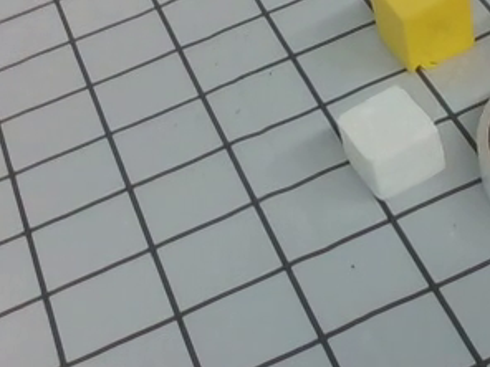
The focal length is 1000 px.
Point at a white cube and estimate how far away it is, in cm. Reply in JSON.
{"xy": [391, 139], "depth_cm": 41.3}
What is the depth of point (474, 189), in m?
0.424
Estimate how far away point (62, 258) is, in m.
0.437
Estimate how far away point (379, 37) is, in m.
0.498
